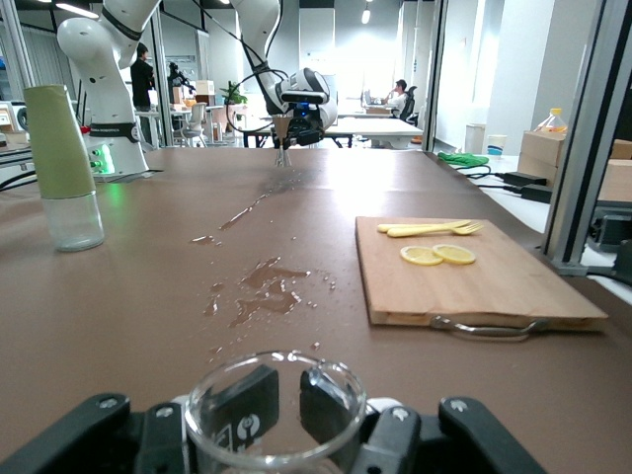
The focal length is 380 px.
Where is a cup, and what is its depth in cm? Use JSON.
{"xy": [271, 412], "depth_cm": 13.1}
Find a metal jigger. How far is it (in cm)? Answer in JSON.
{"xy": [281, 120], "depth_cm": 103.3}
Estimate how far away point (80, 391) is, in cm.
30.2
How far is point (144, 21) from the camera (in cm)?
100.6
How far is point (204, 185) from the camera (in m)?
1.008
